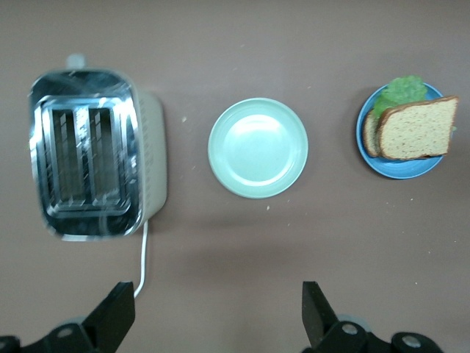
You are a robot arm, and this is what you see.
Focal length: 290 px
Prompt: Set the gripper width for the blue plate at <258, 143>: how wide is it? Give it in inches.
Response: roughly 7.9 inches

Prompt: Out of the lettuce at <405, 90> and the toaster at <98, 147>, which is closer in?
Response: the toaster

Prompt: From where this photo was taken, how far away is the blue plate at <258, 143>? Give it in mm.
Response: roughly 583 millimetres

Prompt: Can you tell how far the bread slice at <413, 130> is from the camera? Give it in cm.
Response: roughly 54.4 centimetres

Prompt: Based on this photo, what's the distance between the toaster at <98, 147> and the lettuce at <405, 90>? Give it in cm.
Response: roughly 56.3 centimetres

